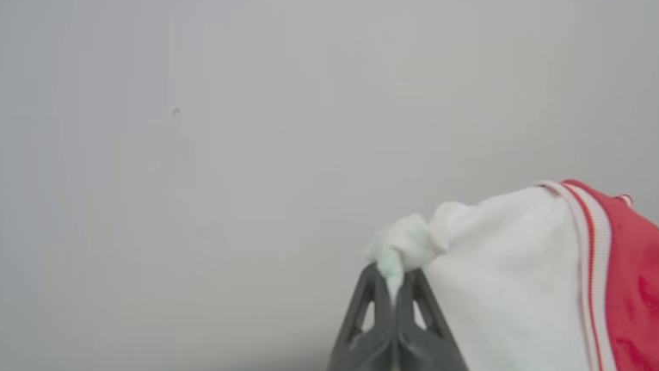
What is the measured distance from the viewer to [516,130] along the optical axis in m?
0.468

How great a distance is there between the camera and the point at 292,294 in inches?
20.52

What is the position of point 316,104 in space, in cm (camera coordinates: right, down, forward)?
(-1.2, -7.8, 41.9)

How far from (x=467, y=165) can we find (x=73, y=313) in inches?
17.96

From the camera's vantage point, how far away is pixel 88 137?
1.309ft

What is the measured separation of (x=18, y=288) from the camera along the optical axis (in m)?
0.450

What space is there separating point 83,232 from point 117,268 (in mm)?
50

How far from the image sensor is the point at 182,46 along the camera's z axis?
0.378 metres

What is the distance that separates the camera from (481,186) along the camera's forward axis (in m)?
0.494

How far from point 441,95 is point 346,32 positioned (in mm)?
118

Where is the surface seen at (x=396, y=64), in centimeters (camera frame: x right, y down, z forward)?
(6.5, -11.7, 41.2)

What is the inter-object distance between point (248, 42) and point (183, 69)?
0.059m

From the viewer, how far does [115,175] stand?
420mm

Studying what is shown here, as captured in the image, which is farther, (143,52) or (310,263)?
(310,263)

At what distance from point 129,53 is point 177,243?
0.190 meters

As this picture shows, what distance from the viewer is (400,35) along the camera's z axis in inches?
15.74

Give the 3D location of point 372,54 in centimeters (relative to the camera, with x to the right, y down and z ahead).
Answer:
(4.1, -12.4, 40.4)

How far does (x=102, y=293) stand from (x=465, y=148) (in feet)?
1.381

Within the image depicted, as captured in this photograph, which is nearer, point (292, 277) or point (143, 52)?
point (143, 52)

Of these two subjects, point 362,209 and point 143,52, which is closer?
point 143,52

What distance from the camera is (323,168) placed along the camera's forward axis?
0.453 m
